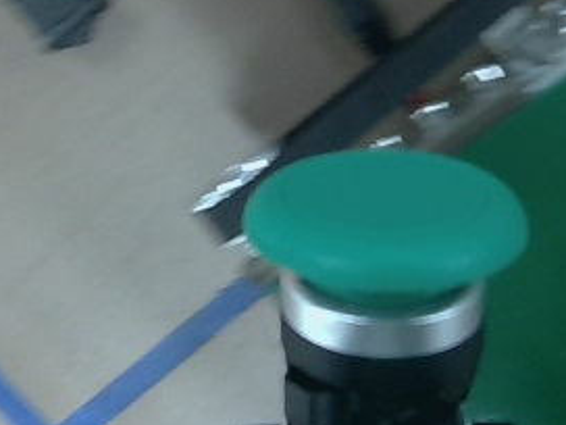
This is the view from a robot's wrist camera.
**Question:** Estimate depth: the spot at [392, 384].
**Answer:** It's 134 mm away.

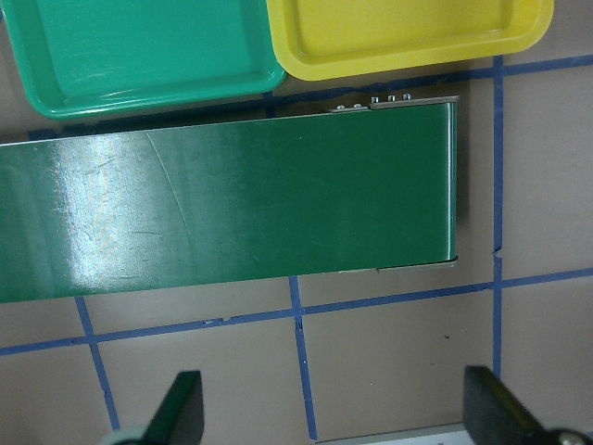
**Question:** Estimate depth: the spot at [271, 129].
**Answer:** It's 379 mm away.

